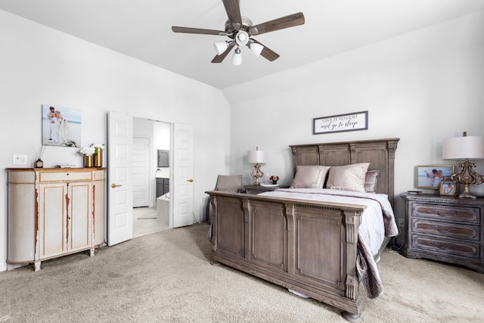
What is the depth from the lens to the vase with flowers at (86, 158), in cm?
325.4
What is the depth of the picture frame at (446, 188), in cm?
303.7
